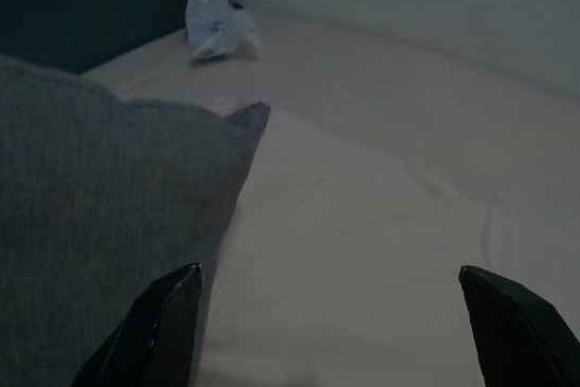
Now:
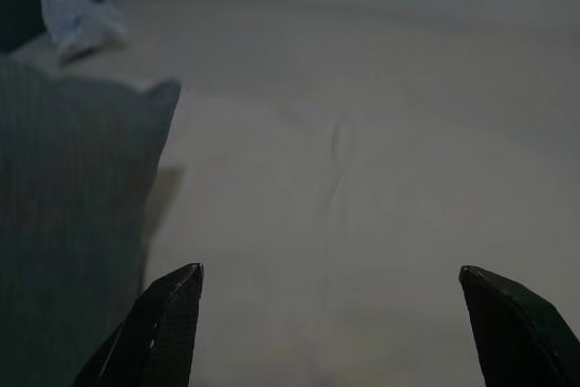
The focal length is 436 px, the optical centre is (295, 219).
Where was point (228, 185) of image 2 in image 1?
[334, 256]
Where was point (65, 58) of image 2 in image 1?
[198, 59]
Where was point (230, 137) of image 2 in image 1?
[345, 195]
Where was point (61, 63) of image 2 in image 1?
[193, 64]
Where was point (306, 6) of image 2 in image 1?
[445, 46]
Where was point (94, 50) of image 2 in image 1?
[225, 57]
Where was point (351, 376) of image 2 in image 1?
out of view
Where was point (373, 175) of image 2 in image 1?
hidden
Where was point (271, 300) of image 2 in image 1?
out of view
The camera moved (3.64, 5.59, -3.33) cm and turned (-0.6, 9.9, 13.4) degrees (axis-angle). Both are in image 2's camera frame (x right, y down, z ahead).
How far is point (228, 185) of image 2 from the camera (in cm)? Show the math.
In image 1: (334, 256)
Lens distortion: small
Corrected for the turn = (334, 256) rotated by (0.6, -9.9, -13.4) degrees = (266, 250)
Parallax in y = 250 - 185 = 65 px
Pixels from centre = 250 - 219 = 31 px
Depth = (focal length * move down - pixels from centre * move ahead) / parallax = (436 * 5.59 - 31 * (-3.33)) / 65 = (2437.24 - (-103.23)) / 65 = 2540.47 / 65 = 39.1 cm
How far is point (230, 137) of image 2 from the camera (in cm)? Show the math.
In image 1: (345, 195)
Lens distortion: small
Corrected for the turn = (345, 195) rotated by (0.6, -9.9, -13.4) degrees = (263, 188)
Parallax in y = 188 - 137 = 51 px
Pixels from centre = 188 - 219 = -31 px
Depth = (focal length * move down - pixels from centre * move ahead) / parallax = (436 * 5.59 - (-31) * (-3.33)) / 51 = (2437.24 - 103.23) / 51 = 2334.01 / 51 = 45.8 cm
